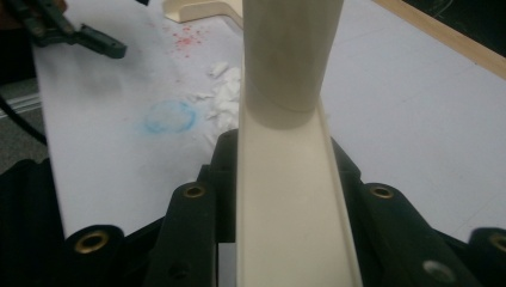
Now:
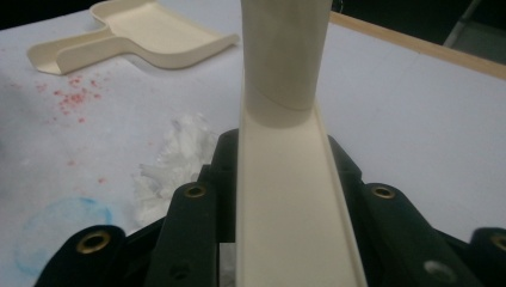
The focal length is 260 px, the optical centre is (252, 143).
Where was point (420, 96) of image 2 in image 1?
[450, 99]
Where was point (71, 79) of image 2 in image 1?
[184, 27]
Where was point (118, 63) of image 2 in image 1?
[217, 22]
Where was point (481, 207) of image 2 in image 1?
[446, 186]
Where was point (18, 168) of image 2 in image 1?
[149, 76]
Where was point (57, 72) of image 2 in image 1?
[177, 20]
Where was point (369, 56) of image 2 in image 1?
[422, 56]
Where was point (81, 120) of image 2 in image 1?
[187, 56]
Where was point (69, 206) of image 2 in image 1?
[174, 104]
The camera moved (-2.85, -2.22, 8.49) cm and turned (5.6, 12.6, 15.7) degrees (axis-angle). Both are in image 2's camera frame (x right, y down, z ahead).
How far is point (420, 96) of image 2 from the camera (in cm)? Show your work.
Match in image 1: (450, 99)
Lens distortion: small
Corrected for the turn = (450, 99) rotated by (-5.6, -12.6, -15.7) degrees = (357, 91)
Disparity in x = 357 - 420 = -63 px
Pixels from centre = 357 - 252 = 105 px
Depth = (focal length × move right - pixels from centre × move ahead) / disparity = (260 × (-2.85) - 105 × 8.49) / (-63) = (-741 - 891.45) / (-63) = -1632.45 / (-63) = 25.9 cm
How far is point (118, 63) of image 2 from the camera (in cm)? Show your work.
Match in image 1: (217, 22)
Lens distortion: small
Corrected for the turn = (217, 22) rotated by (-5.6, -12.6, -15.7) degrees = (129, 66)
Disparity in x = 129 - 118 = 11 px
Pixels from centre = 129 - 252 = -123 px
Depth = (focal length × move right - pixels from centre × move ahead) / disparity = (260 × (-2.85) - (-123) × 8.49) / 11 = (-741 - (-1044.27)) / 11 = 303.27 / 11 = 27.6 cm
